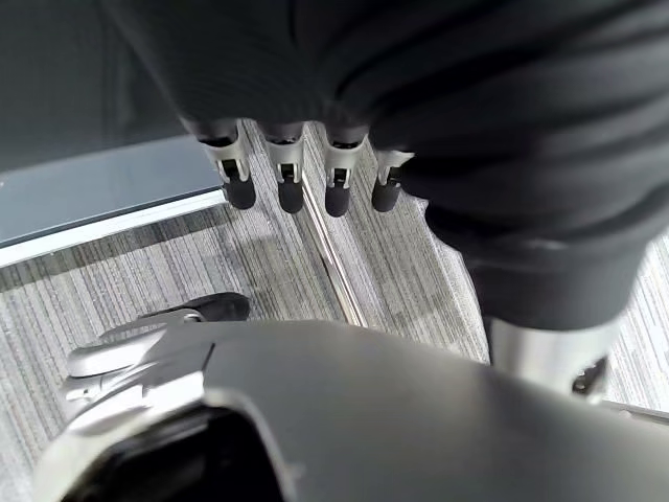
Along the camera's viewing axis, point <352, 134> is 16.0 cm out.
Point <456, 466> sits 4.9 cm from the camera.
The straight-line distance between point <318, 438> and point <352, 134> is 14.3 cm.
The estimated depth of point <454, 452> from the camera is 5.1 cm.
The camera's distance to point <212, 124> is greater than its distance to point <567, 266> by 5.3 cm.
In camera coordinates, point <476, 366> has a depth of 6.9 cm.
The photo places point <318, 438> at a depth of 5.3 cm.
